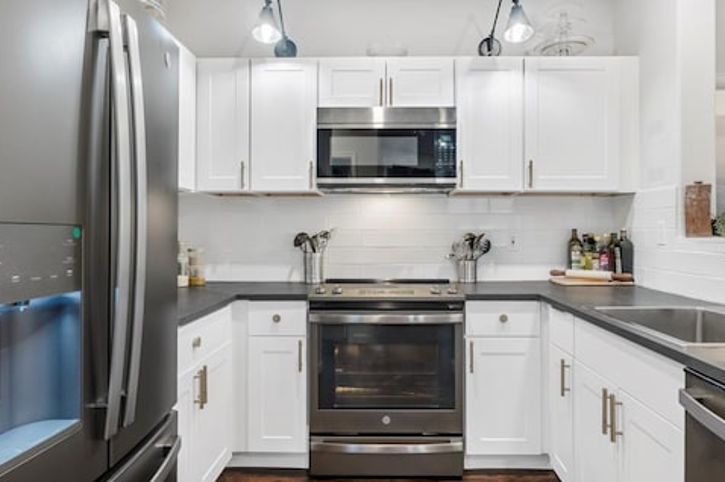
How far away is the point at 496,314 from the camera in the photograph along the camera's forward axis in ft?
8.05

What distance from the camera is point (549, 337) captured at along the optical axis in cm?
236

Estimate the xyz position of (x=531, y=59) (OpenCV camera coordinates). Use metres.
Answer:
(0.93, -1.00, 2.65)

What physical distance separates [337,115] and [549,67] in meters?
1.20

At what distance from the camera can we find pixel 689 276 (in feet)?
7.21

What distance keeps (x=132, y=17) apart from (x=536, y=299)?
2.09 m

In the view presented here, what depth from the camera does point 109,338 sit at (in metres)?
0.98

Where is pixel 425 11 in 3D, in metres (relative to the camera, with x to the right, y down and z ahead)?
(0.39, -1.42, 2.98)

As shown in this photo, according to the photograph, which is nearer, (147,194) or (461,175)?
(147,194)

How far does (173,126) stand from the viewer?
136 cm

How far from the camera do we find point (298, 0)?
3.01 metres

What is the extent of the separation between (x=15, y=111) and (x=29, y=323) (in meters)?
0.35

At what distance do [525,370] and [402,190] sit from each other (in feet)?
3.68

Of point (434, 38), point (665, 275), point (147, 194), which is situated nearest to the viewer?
point (147, 194)

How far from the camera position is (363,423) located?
245 centimetres

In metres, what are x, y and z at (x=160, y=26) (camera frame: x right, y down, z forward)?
(-0.51, -0.54, 1.25)

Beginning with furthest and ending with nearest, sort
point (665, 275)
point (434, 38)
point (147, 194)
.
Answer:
point (434, 38) → point (665, 275) → point (147, 194)

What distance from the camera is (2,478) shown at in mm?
762

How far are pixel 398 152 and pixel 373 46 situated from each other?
0.65m

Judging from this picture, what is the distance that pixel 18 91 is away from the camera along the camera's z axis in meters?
0.78

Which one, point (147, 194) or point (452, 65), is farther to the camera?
point (452, 65)

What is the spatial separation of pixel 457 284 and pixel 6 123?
241 centimetres
